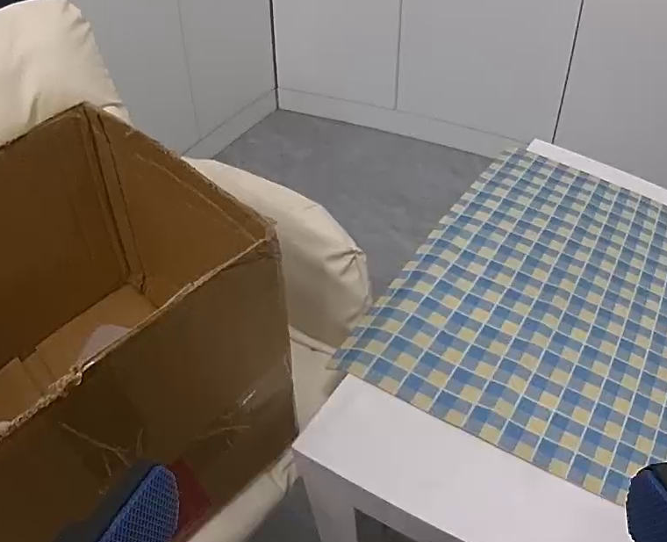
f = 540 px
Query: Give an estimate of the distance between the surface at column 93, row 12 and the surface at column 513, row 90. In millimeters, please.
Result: Approx. 1065 millimeters.
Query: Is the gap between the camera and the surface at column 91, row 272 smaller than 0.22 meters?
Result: No.
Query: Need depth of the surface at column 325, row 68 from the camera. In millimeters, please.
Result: Approx. 1594 millimeters.
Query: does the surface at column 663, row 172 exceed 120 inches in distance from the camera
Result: No.
